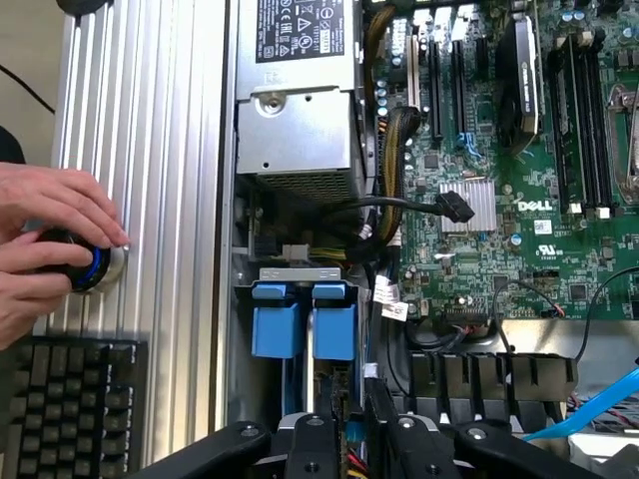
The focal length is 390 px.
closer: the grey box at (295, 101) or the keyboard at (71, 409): grey box
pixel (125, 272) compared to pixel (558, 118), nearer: pixel (558, 118)
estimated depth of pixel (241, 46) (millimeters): 223
